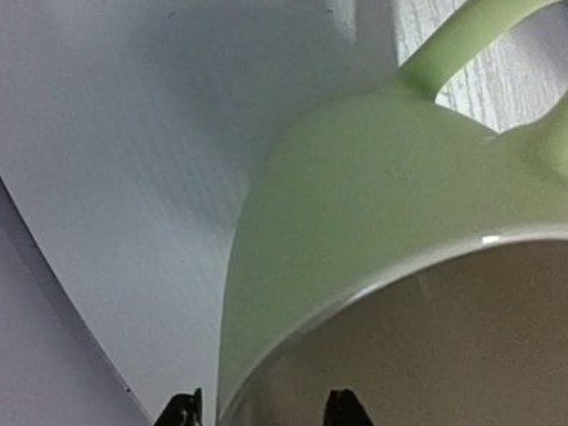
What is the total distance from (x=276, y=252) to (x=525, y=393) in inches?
2.95

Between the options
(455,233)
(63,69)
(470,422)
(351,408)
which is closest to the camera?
(455,233)

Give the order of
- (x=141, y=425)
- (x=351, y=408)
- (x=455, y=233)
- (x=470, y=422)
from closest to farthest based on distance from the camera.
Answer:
1. (x=455, y=233)
2. (x=351, y=408)
3. (x=470, y=422)
4. (x=141, y=425)

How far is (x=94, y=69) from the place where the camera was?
0.147 meters

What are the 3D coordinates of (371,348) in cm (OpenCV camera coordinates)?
(2.4, 3.8, 14.1)

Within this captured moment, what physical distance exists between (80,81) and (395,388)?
12.8cm

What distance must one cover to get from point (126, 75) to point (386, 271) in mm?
113

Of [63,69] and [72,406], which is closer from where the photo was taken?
[63,69]

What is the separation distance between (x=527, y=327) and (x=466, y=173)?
6.1 centimetres

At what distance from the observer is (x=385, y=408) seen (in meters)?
0.129

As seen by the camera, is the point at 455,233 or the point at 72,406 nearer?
the point at 455,233

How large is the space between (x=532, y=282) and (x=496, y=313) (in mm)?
15

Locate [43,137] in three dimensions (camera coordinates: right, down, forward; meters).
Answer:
(-0.078, -0.023, 0.156)

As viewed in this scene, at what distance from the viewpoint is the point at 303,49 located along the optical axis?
0.148m

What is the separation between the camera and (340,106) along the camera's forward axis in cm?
14.0

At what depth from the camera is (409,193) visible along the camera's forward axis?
0.079 metres

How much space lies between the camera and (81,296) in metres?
0.187

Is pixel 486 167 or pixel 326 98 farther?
pixel 326 98

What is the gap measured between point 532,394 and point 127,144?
136 millimetres

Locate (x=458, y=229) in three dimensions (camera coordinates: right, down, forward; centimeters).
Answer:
(2.3, 0.2, 6.7)

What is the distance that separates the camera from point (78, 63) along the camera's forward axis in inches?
5.73

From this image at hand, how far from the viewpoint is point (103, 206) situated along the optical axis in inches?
6.66

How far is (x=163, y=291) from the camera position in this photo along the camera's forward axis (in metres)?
0.187
